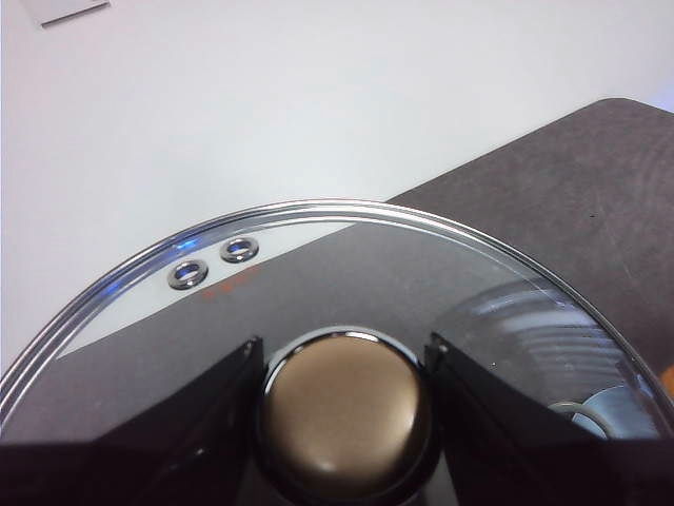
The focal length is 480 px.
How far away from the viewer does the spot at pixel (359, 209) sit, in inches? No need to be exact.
Approx. 8 in.
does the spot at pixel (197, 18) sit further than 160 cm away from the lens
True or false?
False.
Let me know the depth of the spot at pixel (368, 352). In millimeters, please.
Approx. 109 mm.
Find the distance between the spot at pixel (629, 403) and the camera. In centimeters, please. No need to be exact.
Approx. 17 cm.
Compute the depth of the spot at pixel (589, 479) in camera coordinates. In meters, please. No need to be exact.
Approx. 0.06 m.
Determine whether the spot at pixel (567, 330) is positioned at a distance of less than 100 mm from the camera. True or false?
False.
